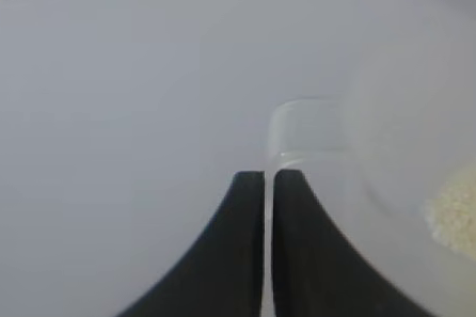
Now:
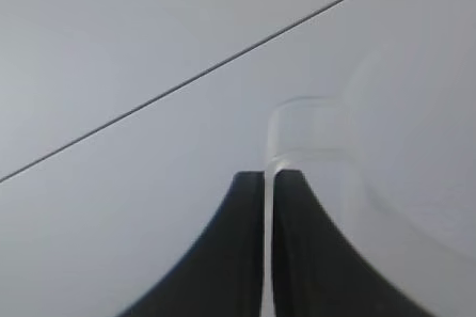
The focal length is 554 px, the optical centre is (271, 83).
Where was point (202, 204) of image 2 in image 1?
[25, 117]
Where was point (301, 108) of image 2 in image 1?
[166, 55]
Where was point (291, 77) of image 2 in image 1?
[168, 22]
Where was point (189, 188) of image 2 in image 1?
[16, 96]
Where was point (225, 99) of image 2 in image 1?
[90, 19]
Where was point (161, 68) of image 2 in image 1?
out of view
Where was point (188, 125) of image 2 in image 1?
[39, 31]
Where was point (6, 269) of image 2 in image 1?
out of view
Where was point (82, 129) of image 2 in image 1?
out of view
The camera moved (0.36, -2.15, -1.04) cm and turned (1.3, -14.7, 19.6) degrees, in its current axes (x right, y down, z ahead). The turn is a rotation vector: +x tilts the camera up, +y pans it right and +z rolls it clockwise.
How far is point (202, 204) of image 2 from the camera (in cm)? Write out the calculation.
Match in image 1: (25, 117)
Lens distortion: small
Corrected for the turn = (25, 117) rotated by (-1.3, 14.7, -19.6) degrees = (203, 179)
Shift in y = 179 - 204 = -25 px
Pixels from centre = 179 - 83 = 96 px
Depth = (focal length * move down - pixels from centre * move ahead) / shift = (554 * (-2.15) - 96 * (-1.04)) / (-25) = (-1191.1 - (-99.84)) / (-25) = -1091.26 / (-25) = 43.7 cm
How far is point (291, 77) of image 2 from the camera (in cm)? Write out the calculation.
Match in image 1: (168, 22)
Lens distortion: small
Corrected for the turn = (168, 22) rotated by (-1.3, 14.7, -19.6) degrees = (297, 49)
Shift in y = 49 - 77 = -28 px
Pixels from centre = 49 - 83 = -34 px
Depth = (focal length * move down - pixels from centre * move ahead) / shift = (554 * (-2.15) - (-34) * (-1.04)) / (-28) = (-1191.1 - 35.36) / (-28) = -1226.46 / (-28) = 43.8 cm
